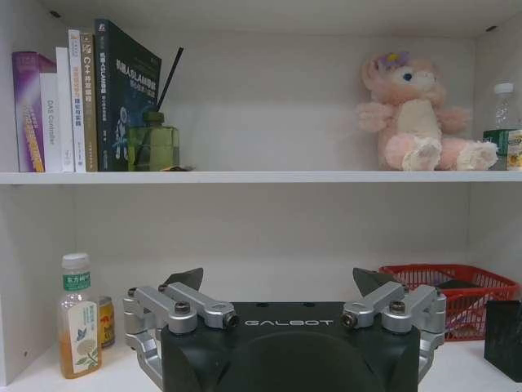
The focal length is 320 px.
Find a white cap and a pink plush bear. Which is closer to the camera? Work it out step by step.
White cap: pixel (73, 260), depth ≈ 54.3 cm
Pink plush bear: pixel (410, 120), depth ≈ 66.2 cm
Compare the depths: 54.3 < 66.2
Closer to the camera: white cap
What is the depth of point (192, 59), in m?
0.736
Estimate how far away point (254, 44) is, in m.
0.742
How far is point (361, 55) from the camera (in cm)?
76.2
